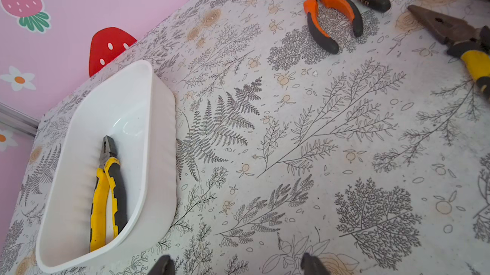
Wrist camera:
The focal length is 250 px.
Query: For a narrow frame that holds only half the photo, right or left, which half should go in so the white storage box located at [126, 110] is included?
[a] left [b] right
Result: [a]
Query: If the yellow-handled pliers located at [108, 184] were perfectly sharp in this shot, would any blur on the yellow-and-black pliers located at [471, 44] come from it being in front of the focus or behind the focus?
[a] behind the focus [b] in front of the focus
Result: [b]
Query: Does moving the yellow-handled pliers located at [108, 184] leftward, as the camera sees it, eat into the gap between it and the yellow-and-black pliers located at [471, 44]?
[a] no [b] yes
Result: [a]
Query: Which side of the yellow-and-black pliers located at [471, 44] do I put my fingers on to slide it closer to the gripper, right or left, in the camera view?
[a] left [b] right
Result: [b]
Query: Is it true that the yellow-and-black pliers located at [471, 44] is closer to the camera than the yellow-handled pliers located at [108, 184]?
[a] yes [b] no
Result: [a]
